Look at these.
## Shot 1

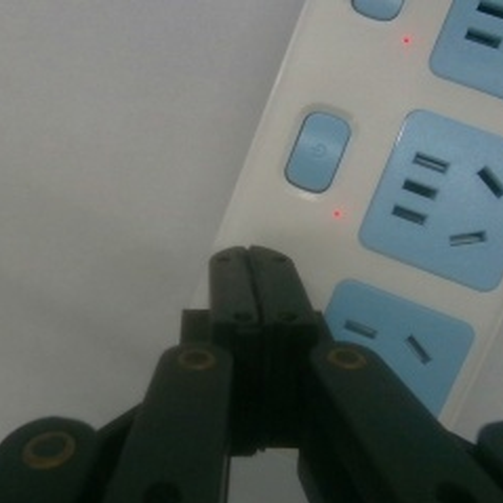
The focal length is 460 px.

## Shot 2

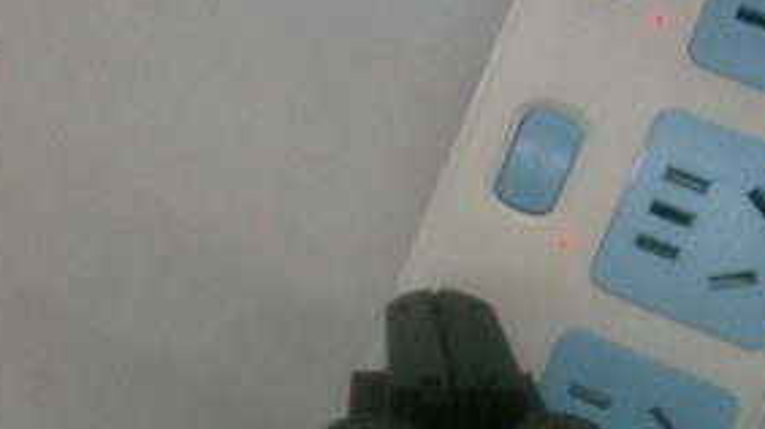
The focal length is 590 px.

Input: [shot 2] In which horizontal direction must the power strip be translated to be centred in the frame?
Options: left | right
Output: left
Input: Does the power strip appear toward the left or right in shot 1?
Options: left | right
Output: right
